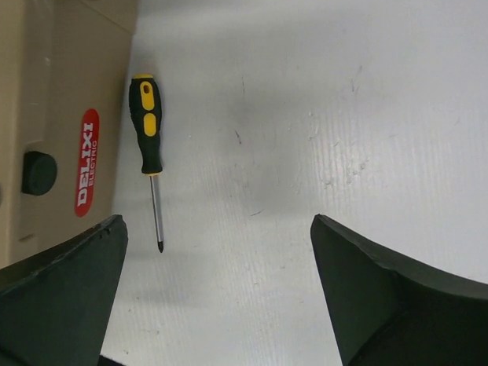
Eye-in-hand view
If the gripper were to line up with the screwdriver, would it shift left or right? left
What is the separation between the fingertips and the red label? around 13.7 centimetres
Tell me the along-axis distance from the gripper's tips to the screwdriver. around 14.2 centimetres
